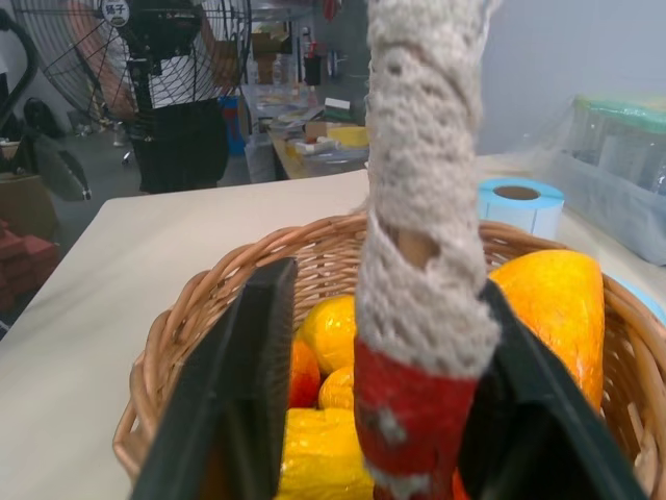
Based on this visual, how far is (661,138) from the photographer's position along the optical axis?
0.381 metres

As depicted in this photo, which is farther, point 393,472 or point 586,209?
point 586,209

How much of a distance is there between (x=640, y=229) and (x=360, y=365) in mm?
450

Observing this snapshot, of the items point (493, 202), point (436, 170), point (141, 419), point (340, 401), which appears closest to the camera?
point (436, 170)

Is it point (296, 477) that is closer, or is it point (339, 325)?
point (296, 477)

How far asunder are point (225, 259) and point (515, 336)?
157 millimetres

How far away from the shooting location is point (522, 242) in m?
0.220

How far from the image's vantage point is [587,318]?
14.7cm

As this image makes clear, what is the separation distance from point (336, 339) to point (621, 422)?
0.127 meters

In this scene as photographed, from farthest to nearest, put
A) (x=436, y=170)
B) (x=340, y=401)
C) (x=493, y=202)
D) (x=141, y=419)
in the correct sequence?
(x=493, y=202), (x=340, y=401), (x=141, y=419), (x=436, y=170)

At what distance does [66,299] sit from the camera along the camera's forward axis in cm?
38.2

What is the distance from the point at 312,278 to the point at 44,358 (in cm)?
22.9

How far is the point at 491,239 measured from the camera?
0.766 feet

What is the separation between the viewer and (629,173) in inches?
16.46

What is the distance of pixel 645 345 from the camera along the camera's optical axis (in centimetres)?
15.5

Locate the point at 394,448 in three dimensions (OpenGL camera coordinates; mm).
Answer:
(10, -30, -61)

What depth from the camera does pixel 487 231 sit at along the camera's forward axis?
23.4 centimetres

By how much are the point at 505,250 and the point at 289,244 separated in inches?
4.76

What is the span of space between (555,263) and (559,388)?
0.396 ft

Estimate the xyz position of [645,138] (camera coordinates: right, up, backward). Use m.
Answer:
(0.312, 0.109, -0.398)

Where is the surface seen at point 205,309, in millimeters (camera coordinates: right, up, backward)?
(-55, -27, -185)

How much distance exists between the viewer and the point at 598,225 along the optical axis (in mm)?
456
